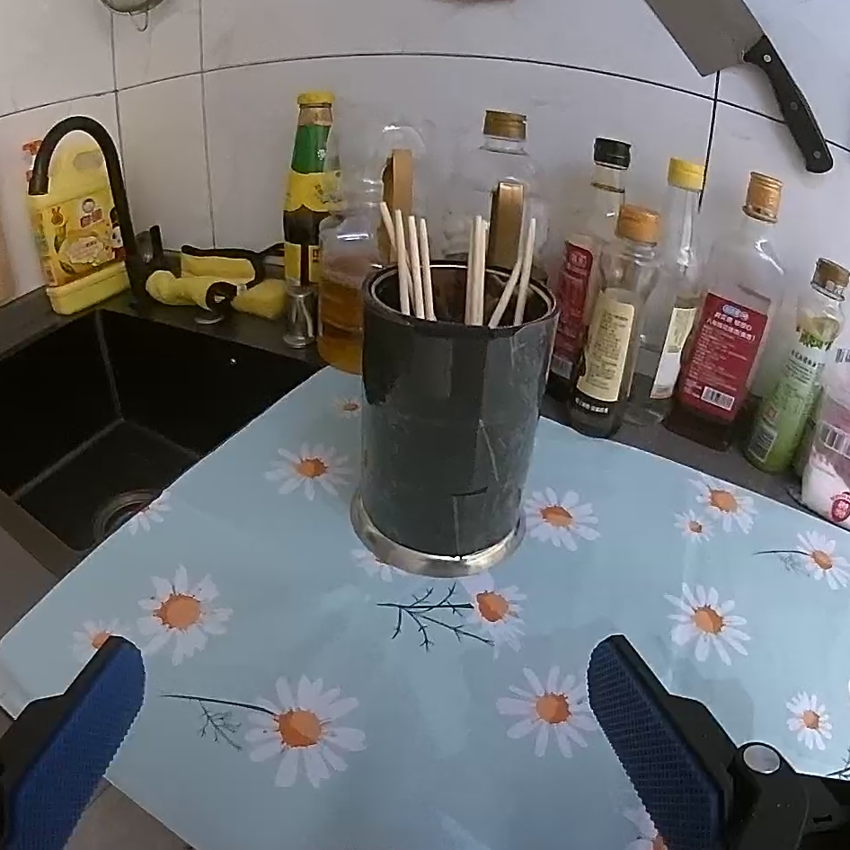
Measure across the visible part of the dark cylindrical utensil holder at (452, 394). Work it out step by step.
True size ~ 19.5 cm
Edges: (446, 576), (462, 265)
Size in pixels = sqrt((462 - 446)**2 + (576 - 265)**2) = 311 px
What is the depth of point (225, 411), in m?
0.665
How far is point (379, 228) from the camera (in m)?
0.463
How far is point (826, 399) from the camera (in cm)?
35.3
